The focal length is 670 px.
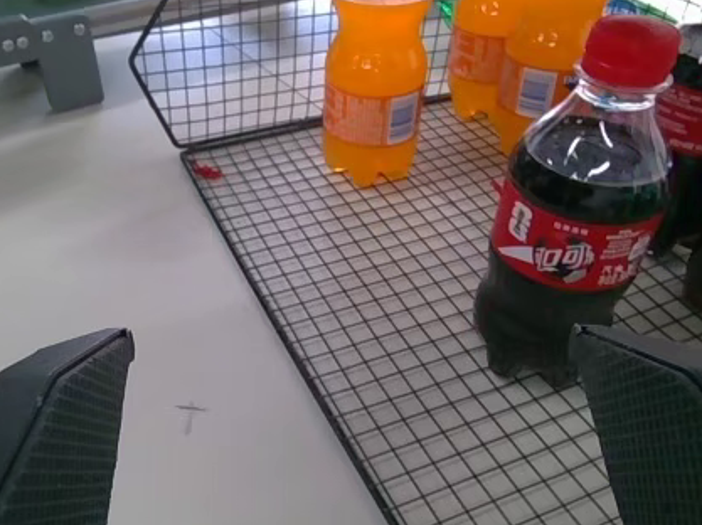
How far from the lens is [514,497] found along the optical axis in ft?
0.89

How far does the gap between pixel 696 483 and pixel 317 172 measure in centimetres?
39.8

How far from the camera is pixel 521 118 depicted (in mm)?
457

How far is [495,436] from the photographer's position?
0.29 meters

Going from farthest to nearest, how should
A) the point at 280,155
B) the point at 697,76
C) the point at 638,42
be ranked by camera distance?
the point at 280,155, the point at 697,76, the point at 638,42

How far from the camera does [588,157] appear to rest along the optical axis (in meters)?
0.26

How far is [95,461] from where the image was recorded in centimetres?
7.9

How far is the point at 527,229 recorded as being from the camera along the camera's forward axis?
285mm

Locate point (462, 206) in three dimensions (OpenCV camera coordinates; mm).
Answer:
(70, -35, 433)

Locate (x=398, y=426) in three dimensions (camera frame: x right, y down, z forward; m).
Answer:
(0.021, 0.073, 0.294)

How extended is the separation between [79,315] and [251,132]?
0.21 m

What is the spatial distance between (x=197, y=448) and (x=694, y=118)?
0.945 feet

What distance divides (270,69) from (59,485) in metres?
0.55

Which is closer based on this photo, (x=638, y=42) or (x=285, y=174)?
(x=638, y=42)

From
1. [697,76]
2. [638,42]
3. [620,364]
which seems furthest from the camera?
[697,76]

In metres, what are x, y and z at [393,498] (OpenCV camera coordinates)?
(0.017, 0.096, 0.265)

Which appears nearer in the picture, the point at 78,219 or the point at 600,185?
the point at 600,185

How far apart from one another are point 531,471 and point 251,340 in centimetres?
14.4

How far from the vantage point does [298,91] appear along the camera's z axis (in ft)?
1.81

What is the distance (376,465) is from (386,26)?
9.60 inches

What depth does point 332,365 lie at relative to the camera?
32.0 centimetres

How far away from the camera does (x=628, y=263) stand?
0.29 m

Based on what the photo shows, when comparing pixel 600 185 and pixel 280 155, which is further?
pixel 280 155
